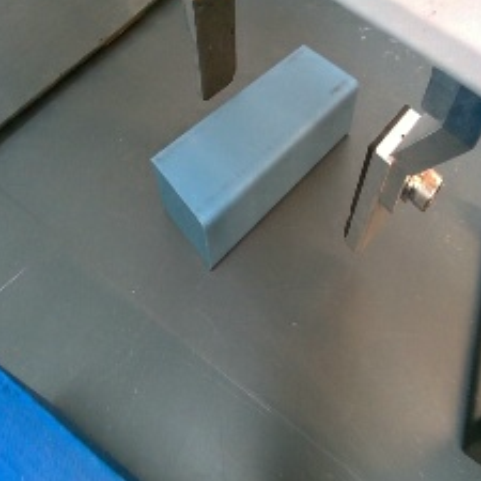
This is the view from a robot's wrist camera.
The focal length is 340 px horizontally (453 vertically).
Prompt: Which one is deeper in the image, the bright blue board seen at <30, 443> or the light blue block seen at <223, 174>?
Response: light blue block

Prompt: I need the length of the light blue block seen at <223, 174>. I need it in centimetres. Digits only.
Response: 10.1

